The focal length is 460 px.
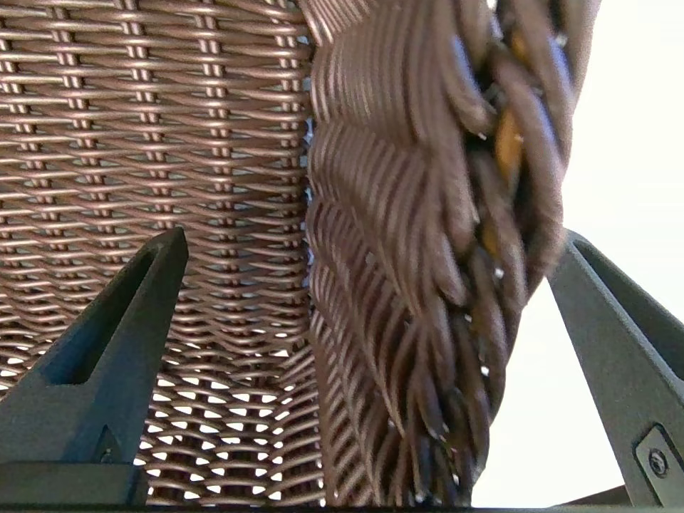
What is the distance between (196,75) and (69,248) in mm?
84

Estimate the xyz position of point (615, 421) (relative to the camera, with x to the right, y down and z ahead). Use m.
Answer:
(0.055, 0.033, 0.095)

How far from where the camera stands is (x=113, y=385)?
0.260 feet

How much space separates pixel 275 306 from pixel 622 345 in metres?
0.117

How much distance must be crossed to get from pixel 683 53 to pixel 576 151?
4.3cm

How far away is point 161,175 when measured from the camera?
158 mm

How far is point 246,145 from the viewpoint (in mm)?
154

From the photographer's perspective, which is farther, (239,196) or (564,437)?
(564,437)

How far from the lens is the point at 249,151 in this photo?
154mm

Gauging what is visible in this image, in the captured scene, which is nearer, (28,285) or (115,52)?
(115,52)

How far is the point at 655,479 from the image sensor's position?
0.272 ft

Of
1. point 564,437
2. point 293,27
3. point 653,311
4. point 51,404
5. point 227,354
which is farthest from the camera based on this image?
point 564,437

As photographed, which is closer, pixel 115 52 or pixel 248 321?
pixel 115 52

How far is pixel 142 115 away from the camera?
0.150 meters

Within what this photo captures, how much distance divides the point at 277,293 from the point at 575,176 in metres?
0.124

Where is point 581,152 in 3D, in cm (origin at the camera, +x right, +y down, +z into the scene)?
(9.0, -3.9, 17.8)

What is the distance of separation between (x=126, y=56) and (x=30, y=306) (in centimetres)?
10.9

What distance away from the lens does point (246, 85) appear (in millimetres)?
146

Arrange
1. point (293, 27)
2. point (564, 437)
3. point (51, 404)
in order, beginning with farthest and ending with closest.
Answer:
point (564, 437) > point (293, 27) > point (51, 404)

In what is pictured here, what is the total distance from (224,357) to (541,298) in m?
0.140

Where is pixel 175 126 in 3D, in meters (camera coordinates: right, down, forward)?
(-0.056, -0.043, 0.151)

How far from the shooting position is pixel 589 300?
0.336 ft

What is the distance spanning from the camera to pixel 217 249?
0.548 ft
